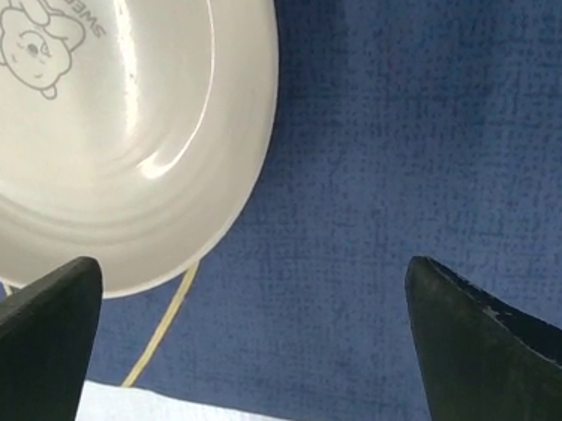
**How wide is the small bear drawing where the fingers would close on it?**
Roughly 33 mm.

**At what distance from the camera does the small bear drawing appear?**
The camera is 215 mm from the small bear drawing.

